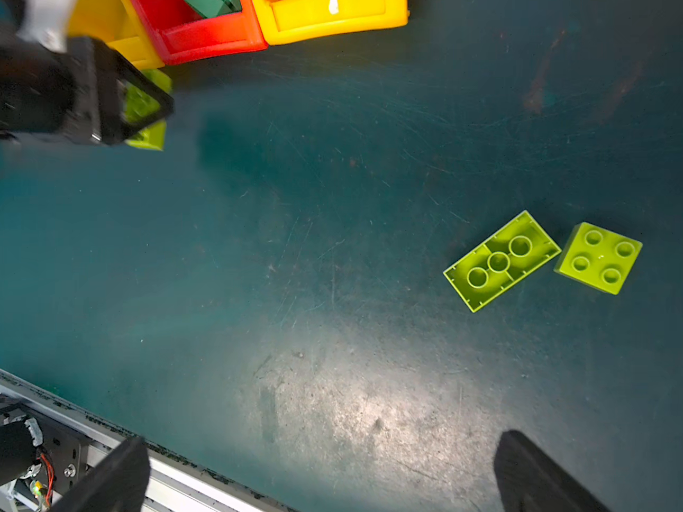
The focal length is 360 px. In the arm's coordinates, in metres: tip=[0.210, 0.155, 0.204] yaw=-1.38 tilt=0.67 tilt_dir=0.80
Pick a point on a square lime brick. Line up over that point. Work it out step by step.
Square lime brick: pixel (599, 257)
Going straight down, the gripper lands at: (420, 355)
Gap right in the image ≈ 0.107 m
Gap up in the image ≈ 0.066 m
Image right, in the arm's axes = (cos(yaw), sin(yaw)) = (cos(-1.38), sin(-1.38)) = (0.190, -0.982)
Image up, in the arm's axes = (-sin(yaw), cos(yaw)) = (0.982, 0.190)
Move = gap right × image right + gap up × image up = 0.107 × (0.190, -0.982) + 0.066 × (0.982, 0.190) = (0.085, -0.093) m
New position = tip + move = (0.210, 0.155) + (0.085, -0.093) = (0.295, 0.062) m
Distance to move = √(0.085² + (-0.093)²) = 0.126 m
Already lined up (within 0.02 m)? 0.126 ≥ 0.02, so no
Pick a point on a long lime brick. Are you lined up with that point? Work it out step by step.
Long lime brick: pixel (502, 259)
Going straight down, the gripper lands at: (420, 355)
Gap right in the image ≈ 0.057 m
Gap up in the image ≈ 0.066 m
Image right, in the arm's axes = (cos(yaw), sin(yaw)) = (cos(-1.38), sin(-1.38)) = (0.190, -0.982)
Image up, in the arm's axes = (-sin(yaw), cos(yaw)) = (0.982, 0.190)
Move = gap right × image right + gap up × image up = 0.057 × (0.190, -0.982) + 0.066 × (0.982, 0.190) = (0.076, -0.043) m
New position = tip + move = (0.210, 0.155) + (0.076, -0.043) = (0.286, 0.112) m
Distance to move = √(0.076² + (-0.043)²) = 0.087 m
Lined up (within 0.02 m)? 0.087 ≥ 0.02, so no
